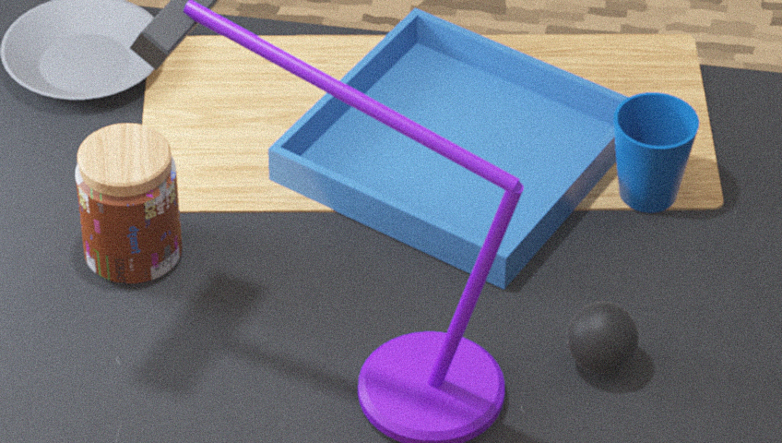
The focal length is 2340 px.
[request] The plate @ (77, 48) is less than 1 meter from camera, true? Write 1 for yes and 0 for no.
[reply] 0
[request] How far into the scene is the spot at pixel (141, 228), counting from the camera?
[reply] 1.87 meters
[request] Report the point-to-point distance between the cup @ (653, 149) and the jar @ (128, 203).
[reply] 0.43 meters
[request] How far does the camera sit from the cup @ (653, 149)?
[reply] 1.92 meters
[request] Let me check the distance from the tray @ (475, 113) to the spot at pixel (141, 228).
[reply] 0.35 meters
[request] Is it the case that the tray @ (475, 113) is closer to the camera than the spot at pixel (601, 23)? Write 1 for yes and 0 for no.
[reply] 1
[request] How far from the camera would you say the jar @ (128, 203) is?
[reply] 1.85 meters
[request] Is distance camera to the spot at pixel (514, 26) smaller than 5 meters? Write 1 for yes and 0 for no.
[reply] 1
